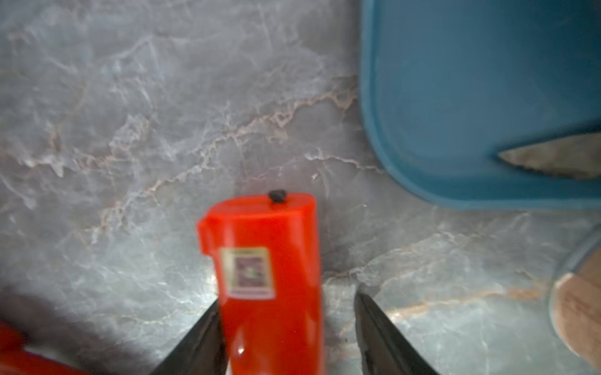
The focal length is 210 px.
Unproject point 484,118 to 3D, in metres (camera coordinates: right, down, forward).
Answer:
(0.062, -0.021, 0.069)

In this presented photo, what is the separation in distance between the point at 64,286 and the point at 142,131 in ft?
0.313

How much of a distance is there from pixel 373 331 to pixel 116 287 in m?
0.123

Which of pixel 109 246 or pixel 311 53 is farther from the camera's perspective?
pixel 109 246

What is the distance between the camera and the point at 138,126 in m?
0.085

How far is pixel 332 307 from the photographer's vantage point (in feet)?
0.323

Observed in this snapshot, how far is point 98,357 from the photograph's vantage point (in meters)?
0.122

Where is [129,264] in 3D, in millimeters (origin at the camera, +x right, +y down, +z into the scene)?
(-81, 36, 103)

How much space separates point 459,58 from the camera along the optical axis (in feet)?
0.213

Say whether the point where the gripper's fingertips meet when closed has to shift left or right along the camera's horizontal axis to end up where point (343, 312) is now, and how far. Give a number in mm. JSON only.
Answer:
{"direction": "right", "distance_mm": 23}

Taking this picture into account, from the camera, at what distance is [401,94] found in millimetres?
69

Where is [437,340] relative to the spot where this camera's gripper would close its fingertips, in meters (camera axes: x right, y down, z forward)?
(0.066, 0.016, 0.003)

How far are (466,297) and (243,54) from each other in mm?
129

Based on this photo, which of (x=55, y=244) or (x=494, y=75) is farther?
(x=55, y=244)

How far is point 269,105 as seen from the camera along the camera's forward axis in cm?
7.8

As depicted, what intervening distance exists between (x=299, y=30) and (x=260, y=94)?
0.077 feet

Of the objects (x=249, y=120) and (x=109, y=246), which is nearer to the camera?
(x=249, y=120)

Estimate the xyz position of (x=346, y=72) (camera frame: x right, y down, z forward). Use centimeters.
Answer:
(1.8, -3.7, 7.3)

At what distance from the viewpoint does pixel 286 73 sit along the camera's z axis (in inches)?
2.95

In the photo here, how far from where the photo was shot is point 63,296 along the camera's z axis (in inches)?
4.41

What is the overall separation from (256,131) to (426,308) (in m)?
0.104

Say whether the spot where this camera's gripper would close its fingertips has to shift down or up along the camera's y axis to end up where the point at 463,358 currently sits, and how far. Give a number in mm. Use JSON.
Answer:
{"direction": "down", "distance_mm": 25}

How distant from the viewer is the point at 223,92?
0.258 feet

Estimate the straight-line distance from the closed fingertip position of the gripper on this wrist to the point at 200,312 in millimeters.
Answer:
50

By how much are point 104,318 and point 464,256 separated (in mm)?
180
